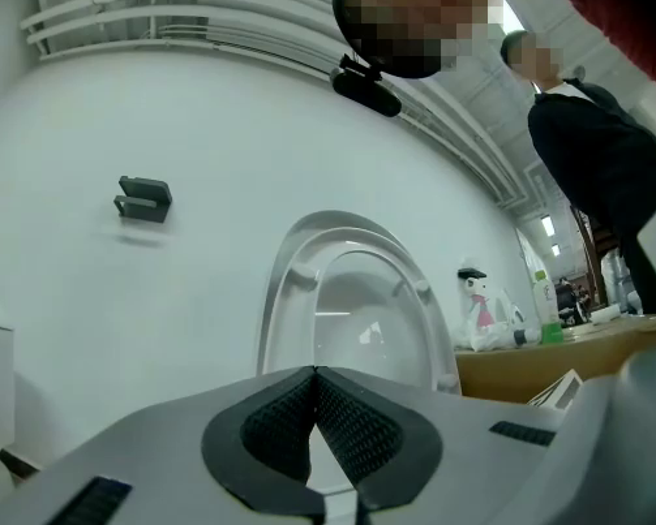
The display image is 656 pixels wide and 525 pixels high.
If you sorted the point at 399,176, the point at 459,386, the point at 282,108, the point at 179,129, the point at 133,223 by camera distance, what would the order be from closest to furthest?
1. the point at 459,386
2. the point at 133,223
3. the point at 179,129
4. the point at 282,108
5. the point at 399,176

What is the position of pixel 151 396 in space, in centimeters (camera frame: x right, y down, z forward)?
(-48.6, 37.3, 35.4)

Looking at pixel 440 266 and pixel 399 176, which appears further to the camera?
pixel 399 176

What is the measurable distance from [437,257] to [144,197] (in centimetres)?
151.1

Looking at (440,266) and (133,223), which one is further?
(440,266)

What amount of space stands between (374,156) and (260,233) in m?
1.026

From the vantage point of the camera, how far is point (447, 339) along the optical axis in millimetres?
366

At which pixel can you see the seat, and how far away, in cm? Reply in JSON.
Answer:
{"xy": [281, 295], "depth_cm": 29.2}

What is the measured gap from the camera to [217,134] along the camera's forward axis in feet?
2.493

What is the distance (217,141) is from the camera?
0.747 metres

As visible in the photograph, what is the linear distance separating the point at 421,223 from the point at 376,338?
3.545 ft

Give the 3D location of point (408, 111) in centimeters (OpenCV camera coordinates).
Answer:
(86.1, -158.1, 171.8)

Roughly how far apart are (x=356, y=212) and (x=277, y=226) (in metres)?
0.424

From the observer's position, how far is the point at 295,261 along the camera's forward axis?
313mm

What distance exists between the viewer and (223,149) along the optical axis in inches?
29.40

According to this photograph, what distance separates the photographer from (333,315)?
0.370 metres

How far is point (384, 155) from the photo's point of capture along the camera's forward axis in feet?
4.394

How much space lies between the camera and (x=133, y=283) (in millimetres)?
435
